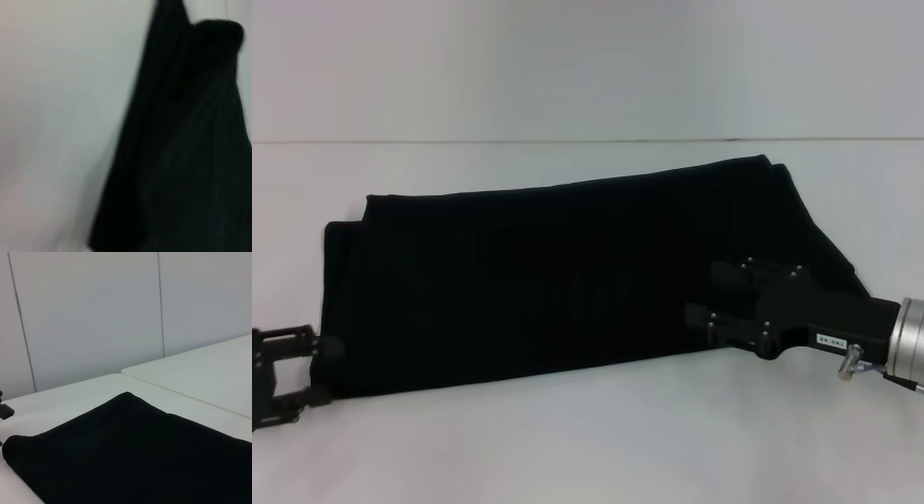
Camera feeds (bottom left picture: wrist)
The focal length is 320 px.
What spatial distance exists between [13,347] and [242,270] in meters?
0.76

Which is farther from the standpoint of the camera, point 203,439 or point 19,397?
point 19,397

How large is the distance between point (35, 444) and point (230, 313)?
82.8 centimetres

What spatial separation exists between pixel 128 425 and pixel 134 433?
2.9cm

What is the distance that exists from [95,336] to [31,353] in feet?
0.57

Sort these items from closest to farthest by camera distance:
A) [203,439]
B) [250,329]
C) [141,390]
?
[203,439]
[141,390]
[250,329]

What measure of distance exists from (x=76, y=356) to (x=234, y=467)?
56.8 cm

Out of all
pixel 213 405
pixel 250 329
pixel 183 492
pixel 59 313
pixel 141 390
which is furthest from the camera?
pixel 250 329

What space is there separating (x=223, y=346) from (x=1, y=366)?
66.6cm

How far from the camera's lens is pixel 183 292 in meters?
0.96

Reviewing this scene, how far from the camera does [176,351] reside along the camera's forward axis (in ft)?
3.30

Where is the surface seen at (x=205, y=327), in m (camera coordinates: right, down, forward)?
(0.258, -0.165, 1.034)

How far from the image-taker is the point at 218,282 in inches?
39.74

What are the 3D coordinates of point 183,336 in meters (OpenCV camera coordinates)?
(0.183, -0.130, 1.004)

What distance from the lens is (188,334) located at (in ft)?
3.31

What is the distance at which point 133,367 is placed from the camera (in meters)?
0.89

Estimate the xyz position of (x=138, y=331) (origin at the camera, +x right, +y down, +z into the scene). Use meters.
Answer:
(0.036, -0.134, 0.923)

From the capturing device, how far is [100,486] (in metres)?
0.37

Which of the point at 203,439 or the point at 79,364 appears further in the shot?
the point at 79,364

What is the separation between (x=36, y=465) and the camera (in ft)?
1.39

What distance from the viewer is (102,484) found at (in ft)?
1.22

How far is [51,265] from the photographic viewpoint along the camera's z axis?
0.77m

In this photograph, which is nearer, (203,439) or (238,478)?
(238,478)
